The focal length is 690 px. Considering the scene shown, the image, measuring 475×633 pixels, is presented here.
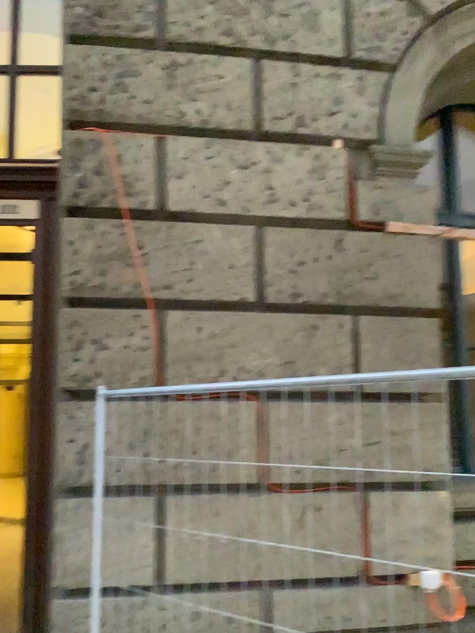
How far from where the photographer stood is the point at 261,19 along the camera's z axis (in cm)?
423

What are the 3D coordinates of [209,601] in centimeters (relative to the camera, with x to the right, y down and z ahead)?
(-14, 146, 350)

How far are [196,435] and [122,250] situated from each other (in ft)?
3.61

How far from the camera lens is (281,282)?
157 inches

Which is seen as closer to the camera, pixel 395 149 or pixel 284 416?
pixel 284 416

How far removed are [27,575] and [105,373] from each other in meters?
1.28

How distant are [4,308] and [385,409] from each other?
2585 mm

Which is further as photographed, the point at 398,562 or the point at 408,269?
the point at 408,269

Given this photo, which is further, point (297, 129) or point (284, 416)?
point (297, 129)

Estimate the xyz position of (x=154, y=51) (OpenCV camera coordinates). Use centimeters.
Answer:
(-48, -154, 407)

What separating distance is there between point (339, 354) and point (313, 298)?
351 millimetres

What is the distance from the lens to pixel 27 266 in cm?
448

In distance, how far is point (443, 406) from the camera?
3.95 meters

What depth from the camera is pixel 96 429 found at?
3237 mm

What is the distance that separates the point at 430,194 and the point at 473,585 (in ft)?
7.59

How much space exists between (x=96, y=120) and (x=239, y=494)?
2218 mm

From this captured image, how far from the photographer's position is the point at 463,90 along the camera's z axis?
193 inches

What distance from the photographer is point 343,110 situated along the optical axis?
4.30 meters

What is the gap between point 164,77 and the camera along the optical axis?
4.06 m

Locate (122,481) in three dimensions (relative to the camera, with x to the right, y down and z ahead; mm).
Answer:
(-614, 876, 3634)

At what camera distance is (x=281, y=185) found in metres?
4.09
